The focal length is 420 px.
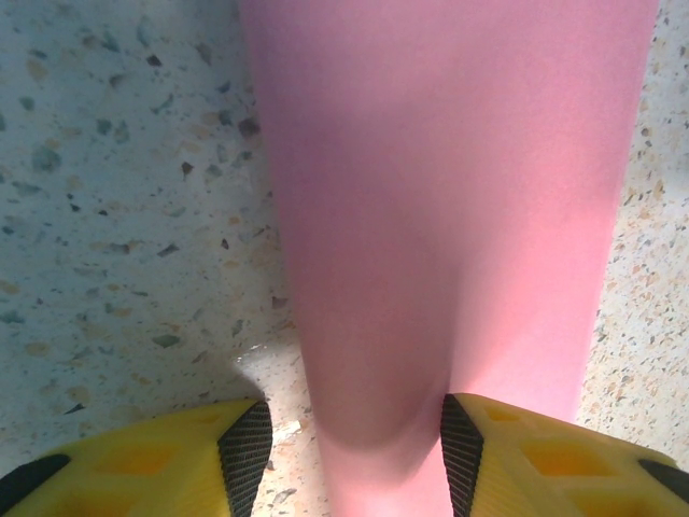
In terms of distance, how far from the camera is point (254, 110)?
0.218ft

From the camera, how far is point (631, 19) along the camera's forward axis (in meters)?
0.085

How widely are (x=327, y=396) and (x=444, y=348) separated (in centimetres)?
2.9

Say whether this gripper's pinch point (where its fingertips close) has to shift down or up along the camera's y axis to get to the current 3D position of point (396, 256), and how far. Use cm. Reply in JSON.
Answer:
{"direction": "up", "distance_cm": 3.4}

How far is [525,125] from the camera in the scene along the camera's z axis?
8.3cm

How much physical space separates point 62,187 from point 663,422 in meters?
0.214

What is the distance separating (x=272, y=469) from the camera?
98 millimetres

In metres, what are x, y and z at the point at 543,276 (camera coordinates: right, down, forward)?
(0.048, 0.004, 0.101)

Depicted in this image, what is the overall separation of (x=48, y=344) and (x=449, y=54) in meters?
0.083

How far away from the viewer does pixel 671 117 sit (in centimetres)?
10.1

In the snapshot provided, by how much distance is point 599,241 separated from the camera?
10.7cm

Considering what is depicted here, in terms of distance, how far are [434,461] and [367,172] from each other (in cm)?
8.3

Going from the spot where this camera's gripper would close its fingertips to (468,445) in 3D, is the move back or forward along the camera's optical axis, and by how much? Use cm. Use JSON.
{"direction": "back", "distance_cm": 1.8}

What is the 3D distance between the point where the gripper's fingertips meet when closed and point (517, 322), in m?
0.047

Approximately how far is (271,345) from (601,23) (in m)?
0.091

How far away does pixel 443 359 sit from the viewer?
99 millimetres

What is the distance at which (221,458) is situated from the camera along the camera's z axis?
2.70 inches

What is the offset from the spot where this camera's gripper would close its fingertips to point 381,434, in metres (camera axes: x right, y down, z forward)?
(0.008, 0.009, 0.009)

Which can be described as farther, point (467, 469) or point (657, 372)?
point (657, 372)

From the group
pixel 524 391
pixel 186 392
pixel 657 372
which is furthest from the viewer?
pixel 657 372

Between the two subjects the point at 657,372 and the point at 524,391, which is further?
the point at 657,372

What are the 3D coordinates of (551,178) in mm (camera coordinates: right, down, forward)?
(45, -17, 91)

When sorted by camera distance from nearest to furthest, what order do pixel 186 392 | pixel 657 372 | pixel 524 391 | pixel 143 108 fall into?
pixel 143 108
pixel 186 392
pixel 524 391
pixel 657 372

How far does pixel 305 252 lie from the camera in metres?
0.077

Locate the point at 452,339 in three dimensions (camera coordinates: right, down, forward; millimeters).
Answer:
(25, 19, 97)
